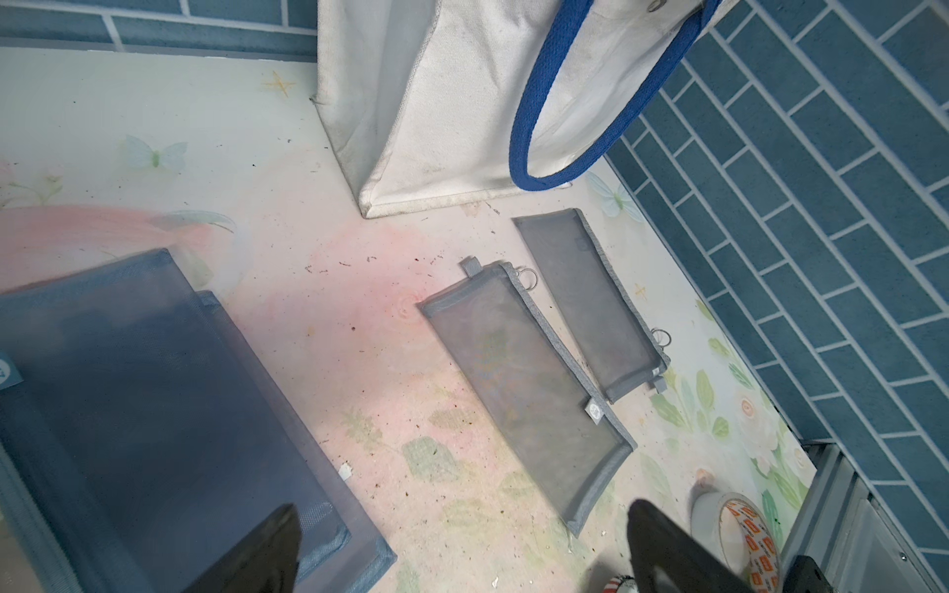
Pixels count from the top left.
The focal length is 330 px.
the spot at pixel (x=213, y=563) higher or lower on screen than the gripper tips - Lower.
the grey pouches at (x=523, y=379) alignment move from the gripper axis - Right by 5.9 centimetres / down by 11.3 centimetres.
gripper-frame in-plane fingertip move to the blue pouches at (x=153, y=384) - Left by 20.5 centimetres / down by 4.7 centimetres.
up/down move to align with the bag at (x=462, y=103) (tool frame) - Up by 11.1 centimetres.
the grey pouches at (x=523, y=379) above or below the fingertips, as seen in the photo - Above.
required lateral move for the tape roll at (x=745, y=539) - Right.
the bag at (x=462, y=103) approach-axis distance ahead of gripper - 23.8 centimetres.
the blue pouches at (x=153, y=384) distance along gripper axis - 11.5 centimetres.
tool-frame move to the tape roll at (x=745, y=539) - Right by 30.6 centimetres / down by 27.3 centimetres / forward by 15.6 centimetres.
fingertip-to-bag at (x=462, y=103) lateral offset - Left by 0.1 centimetres.
